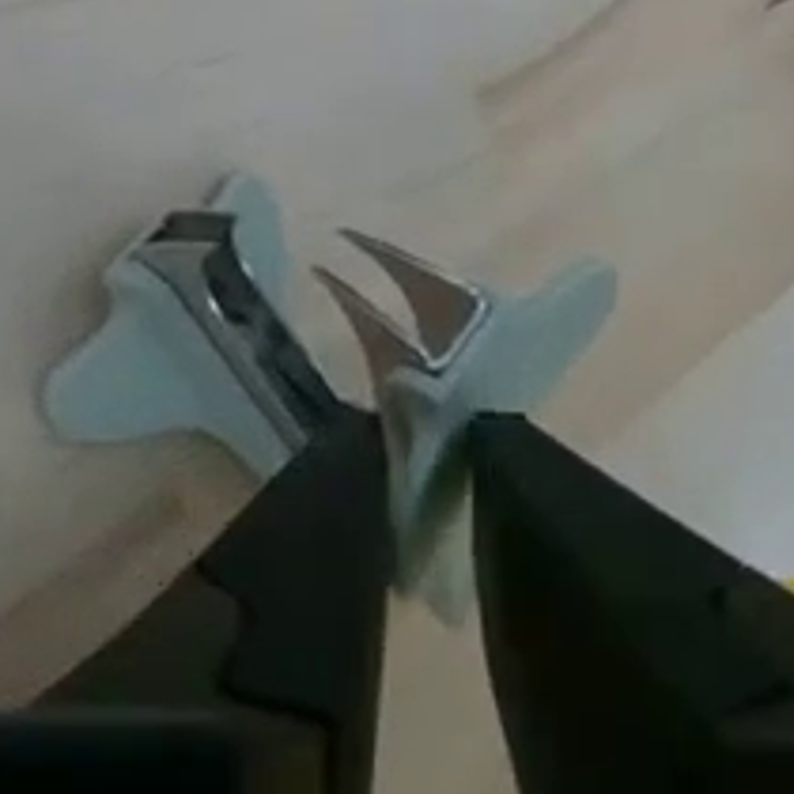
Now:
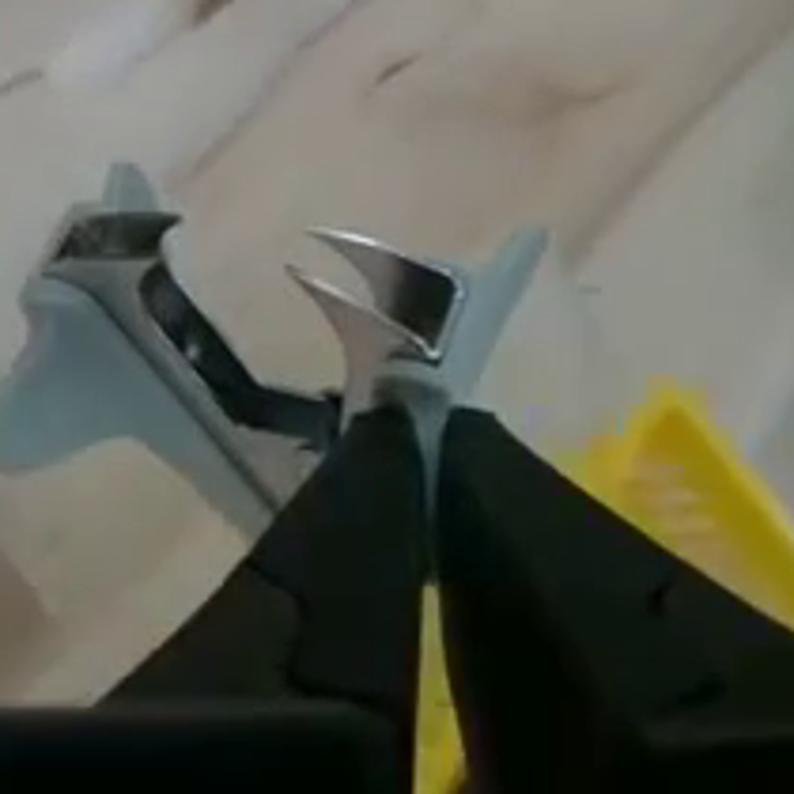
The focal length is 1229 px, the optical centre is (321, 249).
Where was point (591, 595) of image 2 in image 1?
on the gripper
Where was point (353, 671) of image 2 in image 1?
on the gripper
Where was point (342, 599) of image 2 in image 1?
on the gripper
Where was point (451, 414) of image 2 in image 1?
on the gripper
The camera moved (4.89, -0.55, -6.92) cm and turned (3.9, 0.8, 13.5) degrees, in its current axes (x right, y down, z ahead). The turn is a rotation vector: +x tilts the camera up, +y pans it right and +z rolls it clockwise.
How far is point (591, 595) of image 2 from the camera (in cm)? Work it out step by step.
In image 1: it moves with the camera, so can't triangulate
Depth ≈ 7.1 cm
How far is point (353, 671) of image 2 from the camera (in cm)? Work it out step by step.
In image 1: it moves with the camera, so can't triangulate
Depth ≈ 6.2 cm
